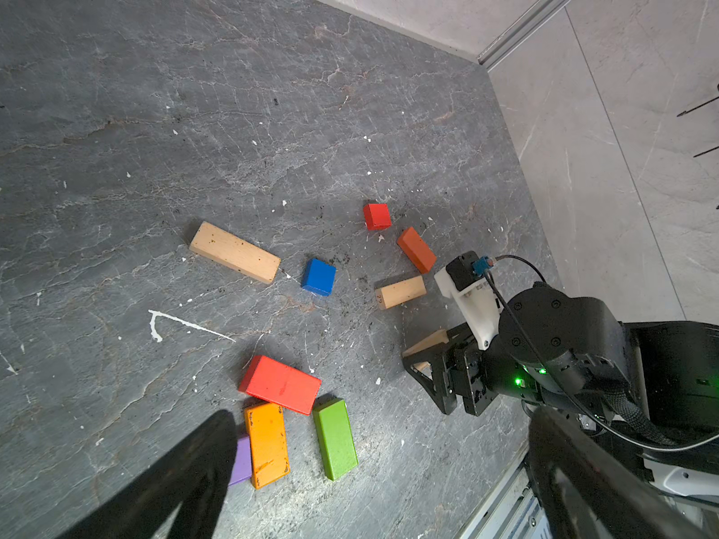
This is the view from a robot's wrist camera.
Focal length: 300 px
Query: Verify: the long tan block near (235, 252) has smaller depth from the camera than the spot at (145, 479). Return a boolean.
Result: False
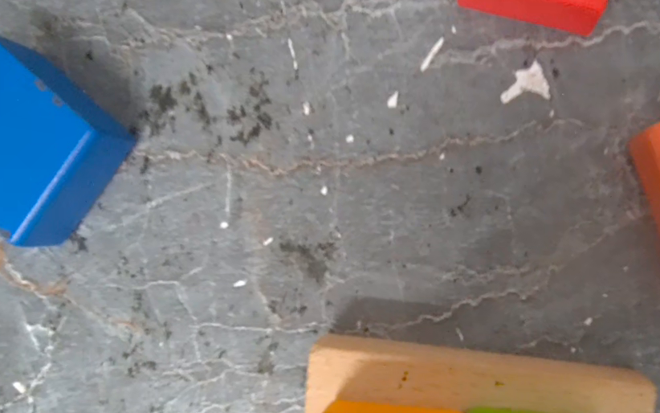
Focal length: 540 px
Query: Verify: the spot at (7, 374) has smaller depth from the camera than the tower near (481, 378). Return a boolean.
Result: False
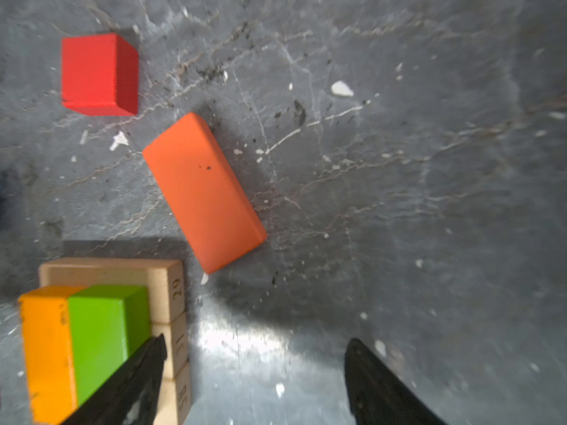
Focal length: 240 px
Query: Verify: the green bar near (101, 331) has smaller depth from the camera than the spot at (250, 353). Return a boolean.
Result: True
